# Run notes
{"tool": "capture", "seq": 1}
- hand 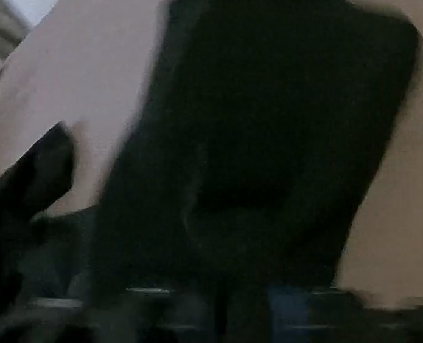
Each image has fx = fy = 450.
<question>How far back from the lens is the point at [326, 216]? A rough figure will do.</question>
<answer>0.17 metres.</answer>
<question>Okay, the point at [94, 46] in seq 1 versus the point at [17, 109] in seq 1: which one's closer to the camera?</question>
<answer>The point at [94, 46] in seq 1.</answer>
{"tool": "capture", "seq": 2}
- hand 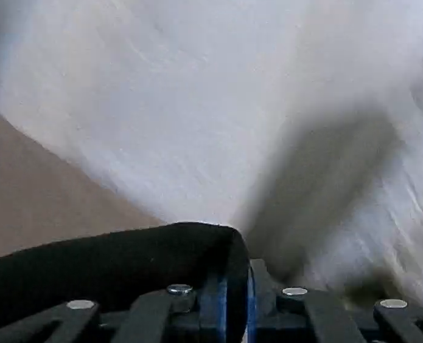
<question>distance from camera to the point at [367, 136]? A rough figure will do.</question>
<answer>0.89 metres.</answer>
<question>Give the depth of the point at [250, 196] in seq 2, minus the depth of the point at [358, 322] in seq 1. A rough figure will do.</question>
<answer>0.70 metres.</answer>
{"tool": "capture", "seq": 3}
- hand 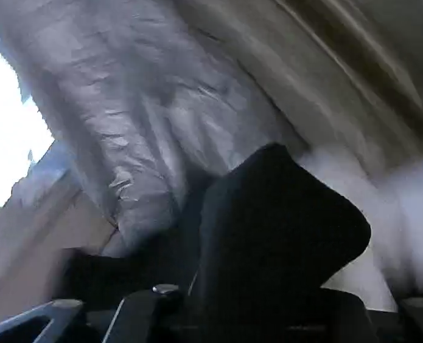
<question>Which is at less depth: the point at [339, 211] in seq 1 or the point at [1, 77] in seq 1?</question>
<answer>The point at [339, 211] in seq 1.</answer>
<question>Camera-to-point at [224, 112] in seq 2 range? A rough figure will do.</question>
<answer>0.72 metres.</answer>
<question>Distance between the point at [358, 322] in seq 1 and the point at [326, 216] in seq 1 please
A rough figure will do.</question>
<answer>0.09 metres.</answer>
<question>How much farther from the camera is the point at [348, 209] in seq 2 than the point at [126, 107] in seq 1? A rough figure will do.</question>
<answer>0.52 metres.</answer>
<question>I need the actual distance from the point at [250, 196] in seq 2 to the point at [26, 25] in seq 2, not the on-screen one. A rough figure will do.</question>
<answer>0.47 metres.</answer>
